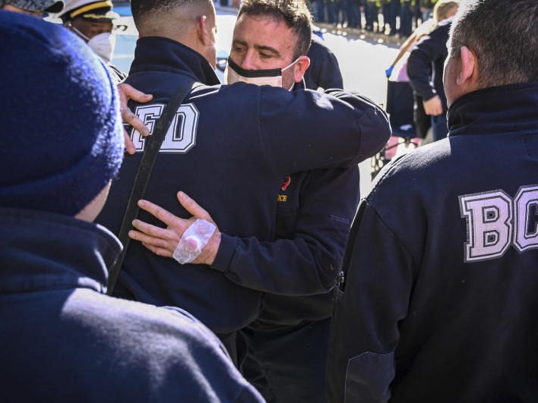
1. Between the white face mask at (255,74) and the white officer cap at (90,3), what's the distance?
A: 2.1 m
B: 1.2 m
B
2. Which one is less deep in the scene, the white officer cap at (90,3) or the white face mask at (255,74)?
A: the white officer cap
B: the white face mask
B
